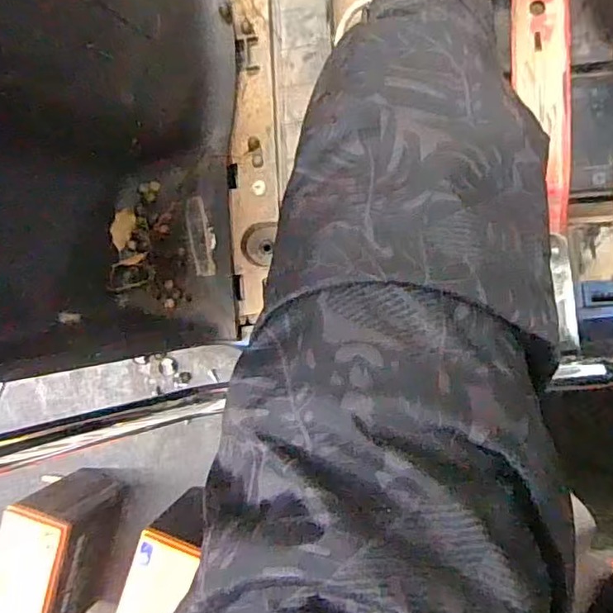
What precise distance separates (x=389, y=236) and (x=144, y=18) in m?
0.281

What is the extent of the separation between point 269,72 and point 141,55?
8.7 centimetres

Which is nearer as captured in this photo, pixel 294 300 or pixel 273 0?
pixel 294 300

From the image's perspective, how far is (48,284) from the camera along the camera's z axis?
14.72 inches

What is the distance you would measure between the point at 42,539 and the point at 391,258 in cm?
60.1

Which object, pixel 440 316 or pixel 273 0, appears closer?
pixel 440 316

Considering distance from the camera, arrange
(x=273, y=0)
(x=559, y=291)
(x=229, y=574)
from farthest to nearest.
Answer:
(x=273, y=0) > (x=559, y=291) > (x=229, y=574)

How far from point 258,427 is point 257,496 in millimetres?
25

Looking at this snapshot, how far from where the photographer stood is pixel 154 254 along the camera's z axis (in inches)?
16.92

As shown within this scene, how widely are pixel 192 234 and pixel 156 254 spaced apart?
29 millimetres

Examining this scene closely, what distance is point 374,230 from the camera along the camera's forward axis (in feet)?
0.710

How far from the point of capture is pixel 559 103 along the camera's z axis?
1.260 feet

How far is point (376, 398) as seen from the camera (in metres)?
0.183

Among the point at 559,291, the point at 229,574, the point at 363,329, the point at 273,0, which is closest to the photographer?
the point at 229,574

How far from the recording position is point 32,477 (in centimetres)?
82.5

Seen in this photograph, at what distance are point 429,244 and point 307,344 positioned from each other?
0.194ft

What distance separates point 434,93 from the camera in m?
0.257

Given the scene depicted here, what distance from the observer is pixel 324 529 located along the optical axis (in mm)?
165

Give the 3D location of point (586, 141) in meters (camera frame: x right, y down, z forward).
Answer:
(0.180, -0.106, 0.391)

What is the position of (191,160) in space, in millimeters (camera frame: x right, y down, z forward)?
(-82, -104, 430)

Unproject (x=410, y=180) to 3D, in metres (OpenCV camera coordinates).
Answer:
(0.039, -0.048, 0.229)

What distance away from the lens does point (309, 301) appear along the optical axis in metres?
0.208

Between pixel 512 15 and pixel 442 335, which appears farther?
pixel 512 15
